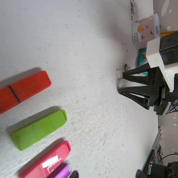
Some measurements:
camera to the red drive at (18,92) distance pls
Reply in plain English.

The red drive at (18,92) sits 110 millimeters from the camera.

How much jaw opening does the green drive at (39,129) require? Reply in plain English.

Width-wise, the green drive at (39,129) comes in at 20 millimeters.

